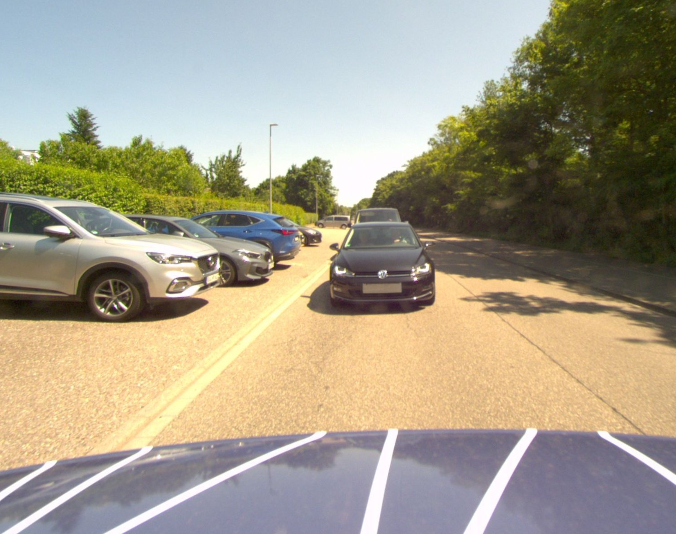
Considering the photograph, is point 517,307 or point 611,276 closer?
point 517,307

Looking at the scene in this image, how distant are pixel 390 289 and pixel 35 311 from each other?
15.4ft

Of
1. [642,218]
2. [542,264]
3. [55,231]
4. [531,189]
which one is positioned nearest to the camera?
[55,231]

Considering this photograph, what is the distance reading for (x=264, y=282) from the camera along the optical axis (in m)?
9.33

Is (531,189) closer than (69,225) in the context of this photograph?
No

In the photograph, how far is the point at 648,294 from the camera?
8.12m

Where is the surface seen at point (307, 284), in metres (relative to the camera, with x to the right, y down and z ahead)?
(-0.66, 0.39, 10.45)

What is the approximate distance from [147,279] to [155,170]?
14.3 meters

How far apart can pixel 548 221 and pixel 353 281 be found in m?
23.5

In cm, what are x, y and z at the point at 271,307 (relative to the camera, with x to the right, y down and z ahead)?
(-112, 69, 776)

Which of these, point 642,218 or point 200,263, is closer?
point 200,263

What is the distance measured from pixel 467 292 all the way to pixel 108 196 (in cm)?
1127

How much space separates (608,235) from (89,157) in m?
22.8

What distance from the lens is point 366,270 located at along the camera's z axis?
624 cm

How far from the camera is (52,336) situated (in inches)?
236

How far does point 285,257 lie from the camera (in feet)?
38.6

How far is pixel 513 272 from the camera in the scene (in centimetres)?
1227

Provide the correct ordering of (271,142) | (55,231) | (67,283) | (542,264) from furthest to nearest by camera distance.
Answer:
(271,142) → (542,264) → (55,231) → (67,283)

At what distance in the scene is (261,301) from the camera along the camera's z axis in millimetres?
8303

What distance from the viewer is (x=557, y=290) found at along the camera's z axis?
9099 mm

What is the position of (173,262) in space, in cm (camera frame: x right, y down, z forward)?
(-223, -10, 616)

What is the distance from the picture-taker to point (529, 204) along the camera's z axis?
76.2ft

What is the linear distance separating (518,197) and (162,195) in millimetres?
18907
